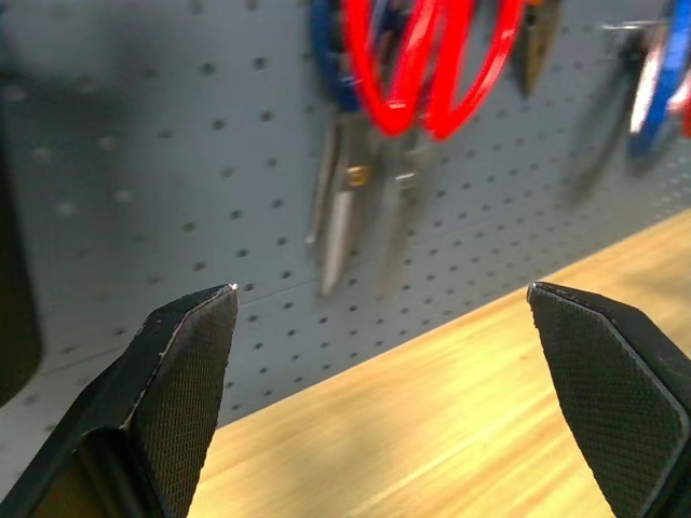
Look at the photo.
[request] Find the depth of the spot at pixel (615, 336).
[reply] Approx. 7.3 centimetres
[request] Find the depth of the spot at pixel (505, 442).
[reply] Approx. 28.5 centimetres
[request] Find the depth of the spot at pixel (513, 272).
[reply] Approx. 39.8 centimetres
[request] Find the depth of the spot at pixel (594, 25).
[reply] Approx. 28.3 centimetres
[request] Find the depth of the spot at pixel (214, 295).
[reply] Approx. 9.3 centimetres
[request] Find the depth of the spot at pixel (160, 119).
[reply] Approx. 18.4 centimetres
